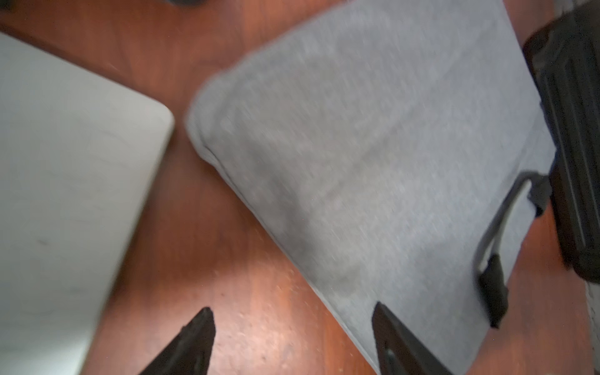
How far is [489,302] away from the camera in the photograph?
0.21 meters

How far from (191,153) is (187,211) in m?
0.04

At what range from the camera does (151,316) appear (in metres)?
0.13

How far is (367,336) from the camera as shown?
0.564ft

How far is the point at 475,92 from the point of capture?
20.9cm

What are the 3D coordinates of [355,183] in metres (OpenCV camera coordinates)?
(0.043, -0.006, 0.154)

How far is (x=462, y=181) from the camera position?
0.20 meters

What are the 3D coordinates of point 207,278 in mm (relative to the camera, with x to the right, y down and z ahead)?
(-61, 55, 143)

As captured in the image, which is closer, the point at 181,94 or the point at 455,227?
the point at 181,94

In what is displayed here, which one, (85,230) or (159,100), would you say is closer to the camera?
(85,230)

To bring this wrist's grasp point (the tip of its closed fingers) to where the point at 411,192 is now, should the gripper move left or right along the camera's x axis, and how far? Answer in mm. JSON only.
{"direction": "right", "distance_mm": 93}

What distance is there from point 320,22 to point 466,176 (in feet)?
0.60

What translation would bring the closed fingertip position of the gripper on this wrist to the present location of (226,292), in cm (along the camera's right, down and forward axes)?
(-4.9, 1.5, 5.2)

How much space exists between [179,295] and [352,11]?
0.23 metres

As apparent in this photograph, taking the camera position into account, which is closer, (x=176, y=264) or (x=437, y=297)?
(x=176, y=264)

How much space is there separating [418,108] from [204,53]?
0.574 feet

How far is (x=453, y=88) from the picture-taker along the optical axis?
0.20 m

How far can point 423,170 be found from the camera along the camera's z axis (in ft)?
0.58

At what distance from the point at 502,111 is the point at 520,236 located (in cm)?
13.2

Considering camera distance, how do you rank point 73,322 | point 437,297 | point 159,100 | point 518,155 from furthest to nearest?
point 518,155 → point 437,297 → point 159,100 → point 73,322

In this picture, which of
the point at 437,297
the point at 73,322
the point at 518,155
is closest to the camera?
the point at 73,322

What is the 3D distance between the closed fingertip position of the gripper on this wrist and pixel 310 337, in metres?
0.09

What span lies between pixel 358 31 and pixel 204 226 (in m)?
0.18

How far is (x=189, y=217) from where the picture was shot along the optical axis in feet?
0.47

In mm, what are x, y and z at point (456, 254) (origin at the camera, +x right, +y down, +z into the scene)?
(146, 53, 192)

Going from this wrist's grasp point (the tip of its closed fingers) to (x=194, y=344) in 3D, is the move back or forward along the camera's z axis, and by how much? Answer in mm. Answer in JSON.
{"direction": "back", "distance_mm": 23}

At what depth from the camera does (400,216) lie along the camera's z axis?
0.547ft
